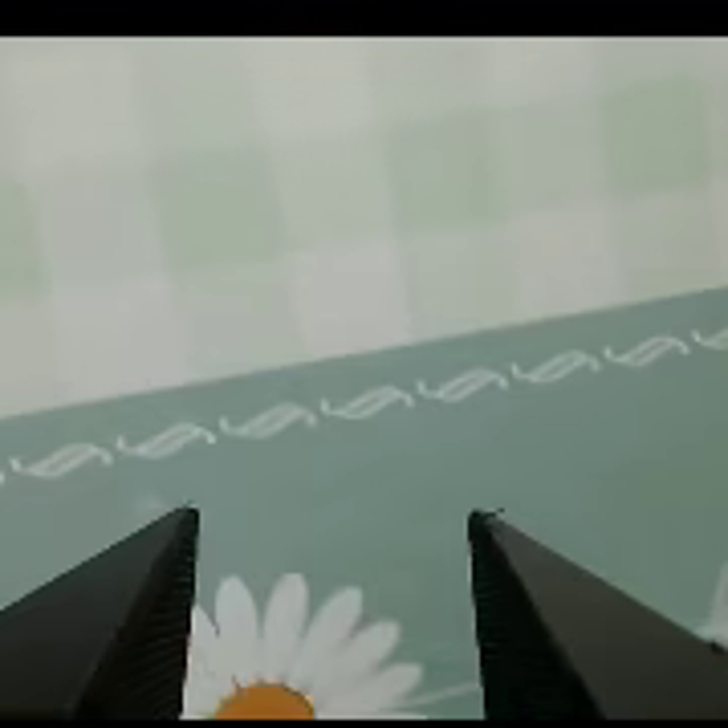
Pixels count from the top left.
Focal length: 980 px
- What distance separates the spot at (46,465) from the camera? Tell me briefly.
- 325 millimetres from the camera.
- The spot at (290,486) is how far from the camera? Tell me briefly.
- 342 millimetres, roughly.
- The spot at (42,339) — depth? Tell me briefly.
- Somewhere near 322 millimetres.
- Determine the distance from the spot at (46,465) to the spot at (290,486). Tell me briefly.
- The distance is about 83 millimetres.
